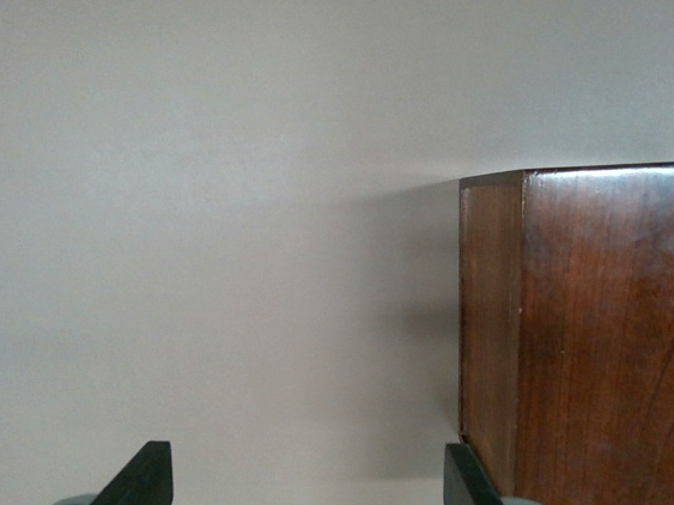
**Question:** Up or down from the gripper's aim in the wrist cam: how far to the wooden box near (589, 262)?
a. 7cm up b. 7cm down
**Answer:** a.

**Question:** Camera distance of the wooden box?
a. 38cm b. 58cm c. 16cm d. 25cm
**Answer:** a.

**Question:** how much left or right till im lined up with the wooden box
a. 22cm right b. 22cm left
**Answer:** a.

